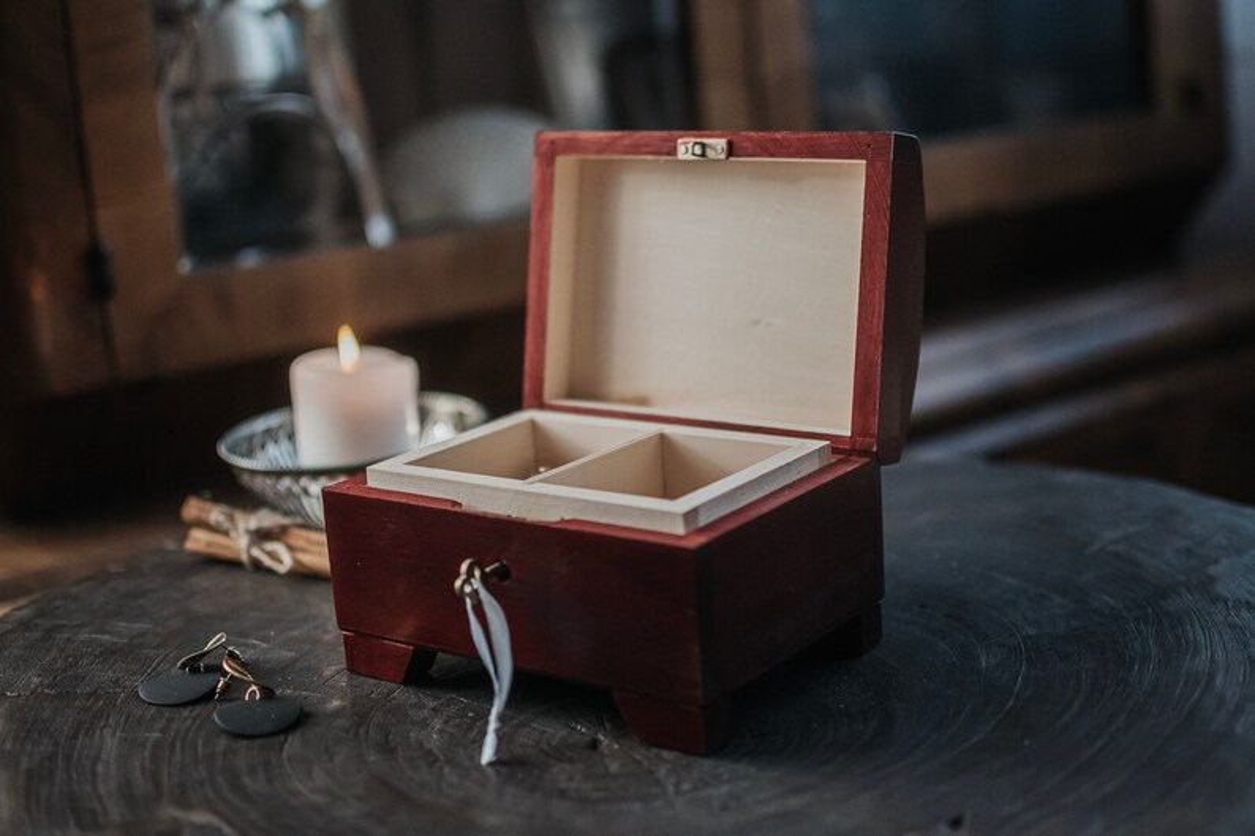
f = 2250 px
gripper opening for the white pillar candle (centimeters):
5.5
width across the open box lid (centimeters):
15.0
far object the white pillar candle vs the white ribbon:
white pillar candle
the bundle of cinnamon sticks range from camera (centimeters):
94.2
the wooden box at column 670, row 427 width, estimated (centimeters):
15.7
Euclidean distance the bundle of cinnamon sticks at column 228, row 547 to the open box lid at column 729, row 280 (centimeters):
24.5
